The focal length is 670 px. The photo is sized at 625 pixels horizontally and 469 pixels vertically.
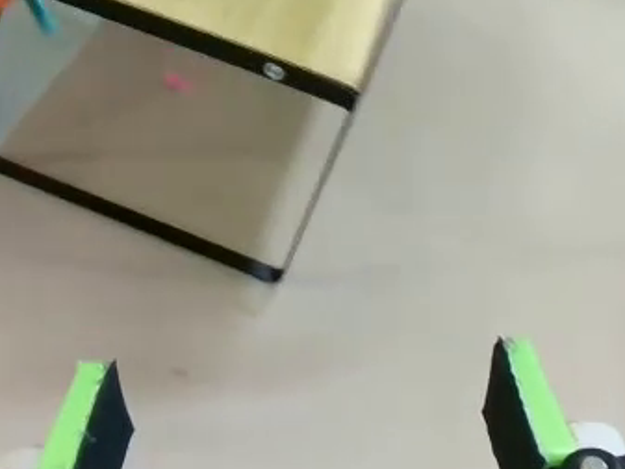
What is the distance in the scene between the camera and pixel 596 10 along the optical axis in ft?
2.507

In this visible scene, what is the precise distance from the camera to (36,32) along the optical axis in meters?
1.632

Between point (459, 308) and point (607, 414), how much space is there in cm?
13.0

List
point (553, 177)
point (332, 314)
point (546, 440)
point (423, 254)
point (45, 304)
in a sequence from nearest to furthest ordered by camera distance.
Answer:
1. point (546, 440)
2. point (45, 304)
3. point (332, 314)
4. point (423, 254)
5. point (553, 177)

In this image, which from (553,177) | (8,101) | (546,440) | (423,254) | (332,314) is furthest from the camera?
(8,101)

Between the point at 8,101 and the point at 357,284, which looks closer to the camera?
the point at 357,284

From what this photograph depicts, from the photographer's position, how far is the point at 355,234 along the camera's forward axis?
44.7 cm

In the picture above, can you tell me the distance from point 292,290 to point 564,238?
0.234 meters

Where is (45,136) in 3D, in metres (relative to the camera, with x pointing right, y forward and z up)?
(-0.178, 0.419, 0.065)

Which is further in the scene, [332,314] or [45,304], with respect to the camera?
[332,314]

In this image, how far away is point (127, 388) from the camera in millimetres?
341

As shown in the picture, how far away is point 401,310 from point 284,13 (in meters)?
0.207

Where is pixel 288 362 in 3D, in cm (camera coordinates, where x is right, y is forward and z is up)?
(-1.3, 37.8, -7.3)

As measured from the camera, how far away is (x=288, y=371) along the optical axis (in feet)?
1.230

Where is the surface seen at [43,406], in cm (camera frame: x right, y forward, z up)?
(-13.7, 31.9, -9.1)

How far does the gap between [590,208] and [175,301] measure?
13.99 inches

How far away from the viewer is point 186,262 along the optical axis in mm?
398

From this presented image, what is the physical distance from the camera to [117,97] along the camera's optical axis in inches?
17.99

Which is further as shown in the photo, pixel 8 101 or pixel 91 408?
pixel 8 101

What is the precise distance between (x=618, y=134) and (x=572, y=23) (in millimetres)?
183

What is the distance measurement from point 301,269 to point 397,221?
8.6 centimetres

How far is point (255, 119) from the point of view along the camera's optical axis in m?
0.481

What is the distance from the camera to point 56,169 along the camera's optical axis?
40.7 cm
